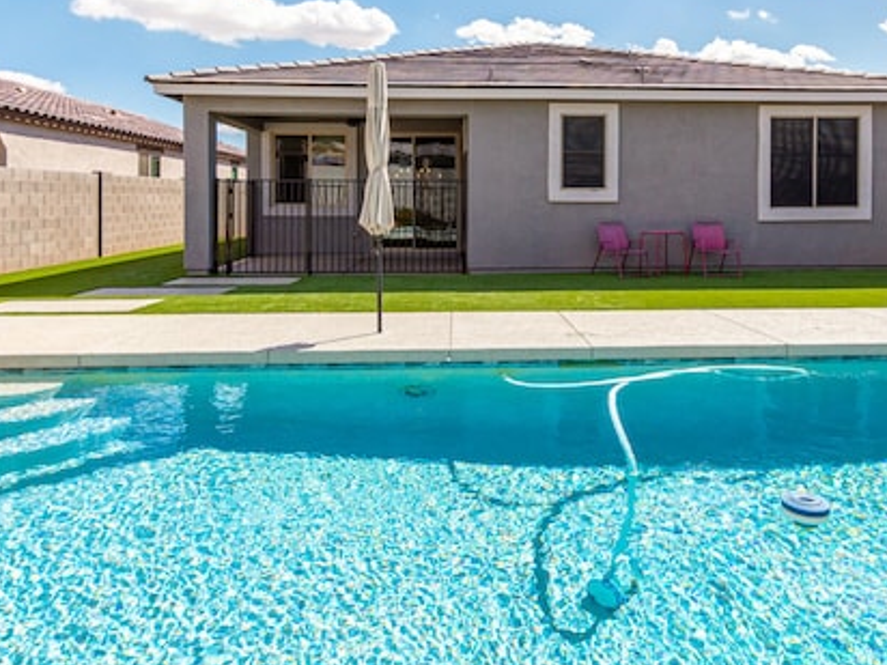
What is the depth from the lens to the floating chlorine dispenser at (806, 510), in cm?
373.8
